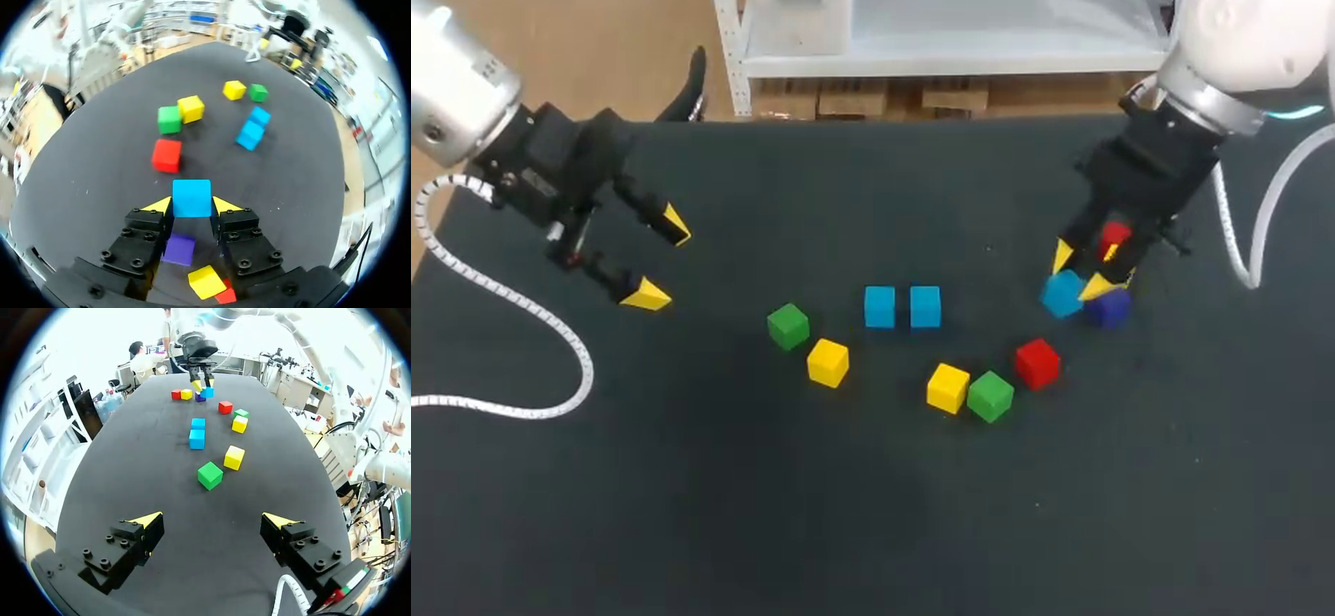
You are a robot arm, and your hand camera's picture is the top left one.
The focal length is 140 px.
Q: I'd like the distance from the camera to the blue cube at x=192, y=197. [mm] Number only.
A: 98
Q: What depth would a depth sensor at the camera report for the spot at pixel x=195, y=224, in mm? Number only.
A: 145
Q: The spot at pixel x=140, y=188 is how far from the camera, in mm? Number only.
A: 160
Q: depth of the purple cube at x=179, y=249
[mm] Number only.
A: 103
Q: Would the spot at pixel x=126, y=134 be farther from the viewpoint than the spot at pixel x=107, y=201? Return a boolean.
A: True
